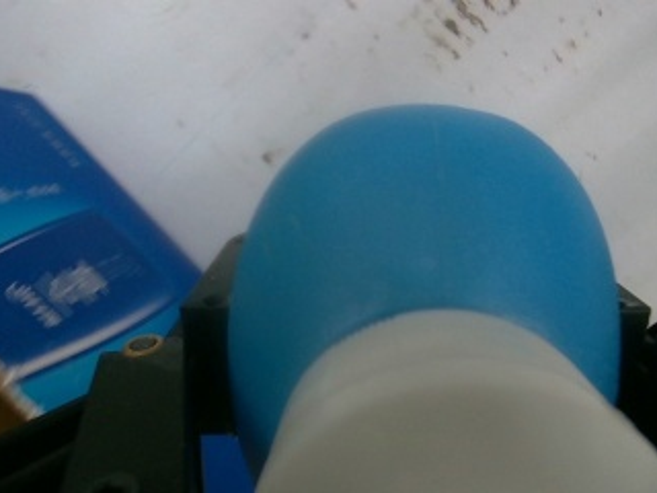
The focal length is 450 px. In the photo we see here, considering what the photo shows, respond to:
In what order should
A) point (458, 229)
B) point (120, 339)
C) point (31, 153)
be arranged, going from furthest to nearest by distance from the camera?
point (31, 153)
point (120, 339)
point (458, 229)

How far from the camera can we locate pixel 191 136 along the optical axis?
0.28m

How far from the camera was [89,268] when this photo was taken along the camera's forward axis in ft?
0.70

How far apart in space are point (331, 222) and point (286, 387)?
0.03 meters

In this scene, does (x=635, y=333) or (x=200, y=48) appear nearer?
(x=635, y=333)

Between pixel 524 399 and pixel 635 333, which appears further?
pixel 635 333

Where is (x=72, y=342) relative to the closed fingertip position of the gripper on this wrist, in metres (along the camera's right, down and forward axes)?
(-0.114, 0.035, 0.066)

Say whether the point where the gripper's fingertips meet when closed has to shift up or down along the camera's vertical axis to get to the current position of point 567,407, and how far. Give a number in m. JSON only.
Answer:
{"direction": "down", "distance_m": 0.018}

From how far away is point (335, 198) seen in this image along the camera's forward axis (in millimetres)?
84

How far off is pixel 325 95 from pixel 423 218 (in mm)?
214

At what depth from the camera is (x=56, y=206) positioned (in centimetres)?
22.6

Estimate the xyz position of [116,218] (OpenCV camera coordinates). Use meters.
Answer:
(-0.122, -0.016, 0.261)

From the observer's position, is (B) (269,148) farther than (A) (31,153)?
Yes

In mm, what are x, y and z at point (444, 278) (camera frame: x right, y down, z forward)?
(20, 5, 75)

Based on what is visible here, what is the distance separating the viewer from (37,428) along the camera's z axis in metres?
0.08

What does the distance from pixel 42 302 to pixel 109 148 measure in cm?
14.3

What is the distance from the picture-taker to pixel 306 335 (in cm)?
7.9

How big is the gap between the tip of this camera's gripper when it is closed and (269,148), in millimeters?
190

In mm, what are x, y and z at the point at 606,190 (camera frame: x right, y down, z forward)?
(177, -36, 273)

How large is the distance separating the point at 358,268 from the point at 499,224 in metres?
0.03

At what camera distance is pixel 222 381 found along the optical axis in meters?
0.09

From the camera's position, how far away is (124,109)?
0.28m

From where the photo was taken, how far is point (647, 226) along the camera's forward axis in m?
0.28

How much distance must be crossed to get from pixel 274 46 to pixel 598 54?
0.19 metres

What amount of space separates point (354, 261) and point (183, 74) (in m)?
0.24

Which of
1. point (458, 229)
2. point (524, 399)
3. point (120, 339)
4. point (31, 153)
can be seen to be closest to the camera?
point (524, 399)

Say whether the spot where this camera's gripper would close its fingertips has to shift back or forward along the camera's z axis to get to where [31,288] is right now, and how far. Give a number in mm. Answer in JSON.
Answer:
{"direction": "forward", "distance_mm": 68}
